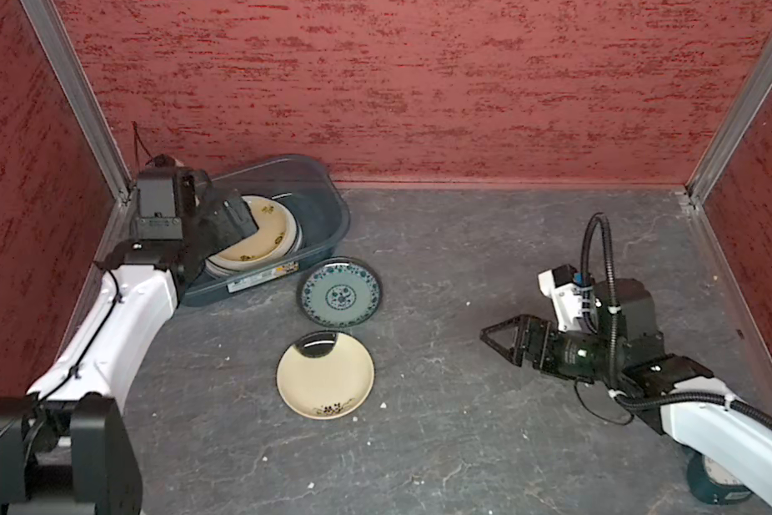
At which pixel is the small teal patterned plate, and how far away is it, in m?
(342, 292), 1.076 m
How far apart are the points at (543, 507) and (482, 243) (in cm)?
48.7
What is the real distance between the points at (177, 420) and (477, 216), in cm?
65.7
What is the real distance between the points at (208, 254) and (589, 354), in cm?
49.9
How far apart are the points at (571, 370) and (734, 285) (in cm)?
60.7
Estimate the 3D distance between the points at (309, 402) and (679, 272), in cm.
71.5
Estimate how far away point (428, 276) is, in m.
1.114
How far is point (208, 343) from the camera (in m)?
1.003
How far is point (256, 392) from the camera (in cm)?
95.2
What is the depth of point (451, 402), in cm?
95.0
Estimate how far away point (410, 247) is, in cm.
115.7
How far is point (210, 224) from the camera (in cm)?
79.4
